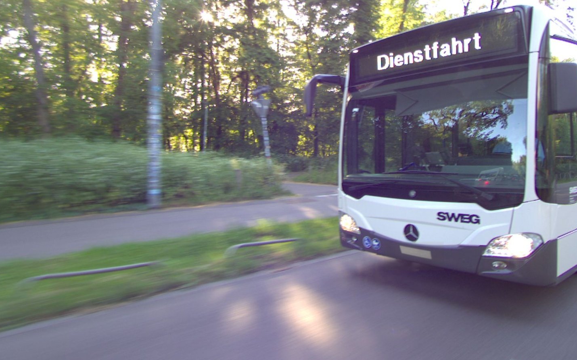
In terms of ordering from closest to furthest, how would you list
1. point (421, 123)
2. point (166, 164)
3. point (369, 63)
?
point (369, 63) < point (421, 123) < point (166, 164)

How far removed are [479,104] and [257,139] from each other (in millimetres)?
23293

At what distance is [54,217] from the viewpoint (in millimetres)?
7822

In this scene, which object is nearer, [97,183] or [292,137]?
[97,183]

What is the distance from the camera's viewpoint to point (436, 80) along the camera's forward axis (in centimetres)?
464

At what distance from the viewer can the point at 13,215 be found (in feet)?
24.8

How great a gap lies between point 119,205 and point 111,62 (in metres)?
8.87

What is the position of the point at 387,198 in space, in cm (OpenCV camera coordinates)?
(121, 22, 493)

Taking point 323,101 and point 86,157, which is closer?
point 323,101

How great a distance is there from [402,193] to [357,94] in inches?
61.6

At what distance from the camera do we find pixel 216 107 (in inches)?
1030

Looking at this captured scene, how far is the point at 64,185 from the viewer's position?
8.22 metres

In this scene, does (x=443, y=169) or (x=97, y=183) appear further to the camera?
(x=97, y=183)

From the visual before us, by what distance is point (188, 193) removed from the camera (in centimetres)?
1015

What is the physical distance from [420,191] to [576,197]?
1545 millimetres

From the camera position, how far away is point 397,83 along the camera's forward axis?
4959 mm

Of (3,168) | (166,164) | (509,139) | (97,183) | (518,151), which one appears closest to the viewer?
(518,151)

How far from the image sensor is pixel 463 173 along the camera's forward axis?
14.2 ft

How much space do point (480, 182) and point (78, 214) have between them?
7441 millimetres

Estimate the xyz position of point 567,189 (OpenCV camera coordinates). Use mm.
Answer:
(2785, 91, 4031)

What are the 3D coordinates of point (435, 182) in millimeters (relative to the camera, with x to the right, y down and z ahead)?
(1618, 21, 4426)

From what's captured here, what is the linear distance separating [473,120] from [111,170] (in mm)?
7590

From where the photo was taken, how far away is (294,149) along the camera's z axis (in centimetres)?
2832
